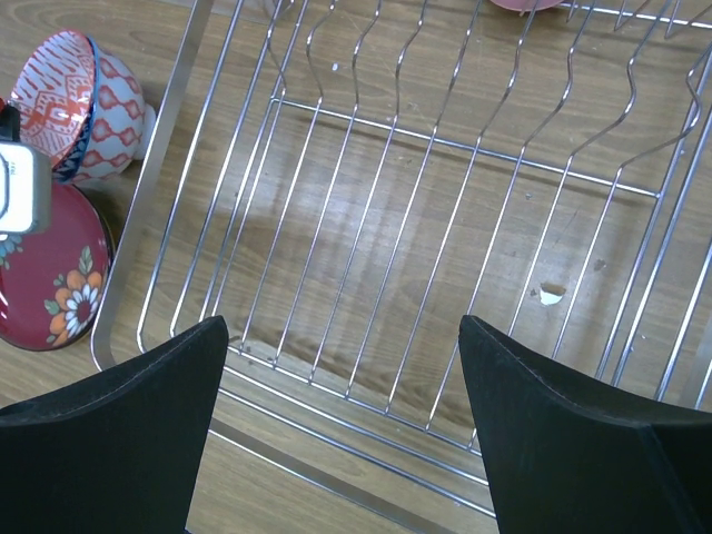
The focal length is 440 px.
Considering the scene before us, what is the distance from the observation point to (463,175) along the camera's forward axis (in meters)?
0.32

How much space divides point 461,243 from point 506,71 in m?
0.13

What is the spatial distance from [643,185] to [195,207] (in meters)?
0.35

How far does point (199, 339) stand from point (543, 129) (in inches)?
11.19

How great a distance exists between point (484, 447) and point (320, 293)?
23.6cm

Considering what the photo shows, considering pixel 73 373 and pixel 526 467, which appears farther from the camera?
pixel 73 373

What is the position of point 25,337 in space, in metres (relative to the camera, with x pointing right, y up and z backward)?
(-0.305, -0.062, -0.393)

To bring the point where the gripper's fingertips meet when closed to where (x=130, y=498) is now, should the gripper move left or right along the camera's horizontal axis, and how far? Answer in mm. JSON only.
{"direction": "left", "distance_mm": 40}

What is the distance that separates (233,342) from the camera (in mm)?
365

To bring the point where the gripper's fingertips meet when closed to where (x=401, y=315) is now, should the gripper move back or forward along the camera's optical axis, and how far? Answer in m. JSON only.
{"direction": "forward", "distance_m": 0.181}

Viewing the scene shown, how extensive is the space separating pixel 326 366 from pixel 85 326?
0.709 feet

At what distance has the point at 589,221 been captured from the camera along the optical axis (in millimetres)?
301

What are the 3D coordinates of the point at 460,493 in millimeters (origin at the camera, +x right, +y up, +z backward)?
(73, -162, -313)

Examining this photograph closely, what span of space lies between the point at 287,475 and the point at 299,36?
361 mm

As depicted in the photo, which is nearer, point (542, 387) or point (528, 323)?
point (542, 387)

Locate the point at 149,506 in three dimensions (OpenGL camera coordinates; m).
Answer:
(-0.046, -0.053, -0.096)

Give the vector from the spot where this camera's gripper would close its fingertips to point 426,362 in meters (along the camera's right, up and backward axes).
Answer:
(0.056, -0.049, -0.174)

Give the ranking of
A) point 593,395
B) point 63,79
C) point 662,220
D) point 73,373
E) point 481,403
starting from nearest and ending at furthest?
point 593,395, point 481,403, point 662,220, point 63,79, point 73,373

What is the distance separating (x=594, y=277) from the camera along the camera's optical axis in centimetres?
29.8

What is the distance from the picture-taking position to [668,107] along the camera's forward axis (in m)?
0.29

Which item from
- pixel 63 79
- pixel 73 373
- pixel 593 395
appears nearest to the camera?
pixel 593 395

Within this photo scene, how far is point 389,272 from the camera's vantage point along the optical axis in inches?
13.14

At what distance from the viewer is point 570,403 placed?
76mm

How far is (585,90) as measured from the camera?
30.5cm

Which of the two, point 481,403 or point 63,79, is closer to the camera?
point 481,403

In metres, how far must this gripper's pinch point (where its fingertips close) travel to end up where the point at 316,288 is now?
0.20

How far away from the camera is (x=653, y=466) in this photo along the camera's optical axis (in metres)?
0.05
